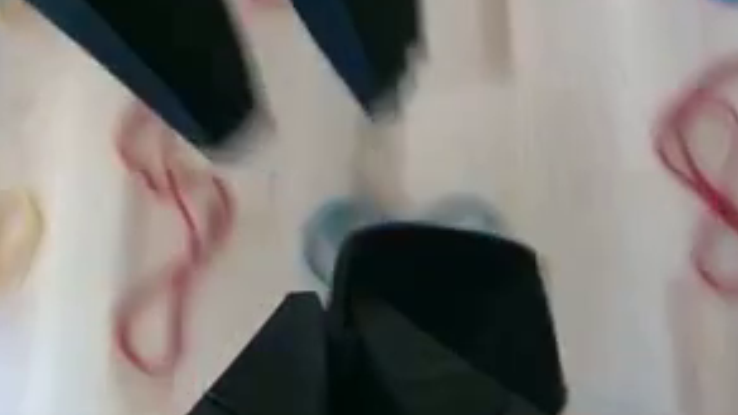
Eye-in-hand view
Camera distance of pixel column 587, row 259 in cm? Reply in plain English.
It's about 29.3 cm away.
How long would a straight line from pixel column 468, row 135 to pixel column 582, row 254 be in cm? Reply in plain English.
Straight line: 6.1 cm.
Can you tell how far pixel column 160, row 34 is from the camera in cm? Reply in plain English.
Approximately 13.3 cm.
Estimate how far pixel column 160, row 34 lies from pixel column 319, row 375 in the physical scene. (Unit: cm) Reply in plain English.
About 7.6 cm.
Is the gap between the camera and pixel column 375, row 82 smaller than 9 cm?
nope
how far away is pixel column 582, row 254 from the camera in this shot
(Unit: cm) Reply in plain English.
About 29.3 cm.
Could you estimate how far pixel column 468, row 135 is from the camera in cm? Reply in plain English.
I'd estimate 31.8 cm.
